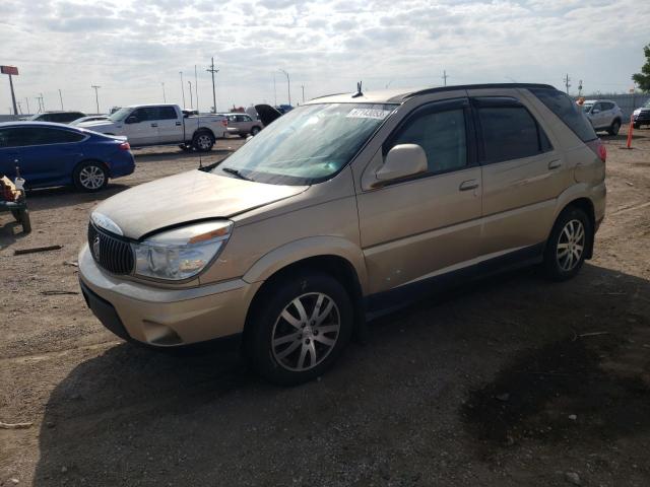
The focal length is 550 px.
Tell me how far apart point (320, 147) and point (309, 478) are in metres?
2.20

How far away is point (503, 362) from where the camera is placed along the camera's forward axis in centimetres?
380

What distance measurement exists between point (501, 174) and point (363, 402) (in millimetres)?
2163

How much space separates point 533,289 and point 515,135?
1514 millimetres

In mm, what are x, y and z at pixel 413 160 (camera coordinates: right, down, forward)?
(571, -532, 3506)

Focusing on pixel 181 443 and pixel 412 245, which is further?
pixel 412 245

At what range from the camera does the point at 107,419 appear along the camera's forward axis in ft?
10.6

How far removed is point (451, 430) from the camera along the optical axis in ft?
10.00

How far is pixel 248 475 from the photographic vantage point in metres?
2.72

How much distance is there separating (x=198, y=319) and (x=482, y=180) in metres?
2.42

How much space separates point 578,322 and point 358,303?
2007 millimetres

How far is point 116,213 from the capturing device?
3549 millimetres

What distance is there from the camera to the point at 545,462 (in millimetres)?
2760

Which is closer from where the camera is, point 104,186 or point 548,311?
point 548,311

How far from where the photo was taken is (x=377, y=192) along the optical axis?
3.61 m

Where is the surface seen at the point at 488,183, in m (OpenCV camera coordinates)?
(1.27, -0.47, 4.23)

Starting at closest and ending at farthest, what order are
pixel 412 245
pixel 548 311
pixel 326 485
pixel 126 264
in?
pixel 326 485 < pixel 126 264 < pixel 412 245 < pixel 548 311

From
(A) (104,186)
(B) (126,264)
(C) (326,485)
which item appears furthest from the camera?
(A) (104,186)

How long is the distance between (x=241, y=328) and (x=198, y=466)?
775 mm

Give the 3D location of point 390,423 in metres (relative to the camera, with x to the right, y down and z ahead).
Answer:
(0.37, 1.03, 3.12)

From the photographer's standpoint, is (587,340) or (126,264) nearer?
(126,264)

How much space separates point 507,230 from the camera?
4480mm

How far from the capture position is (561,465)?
273 centimetres
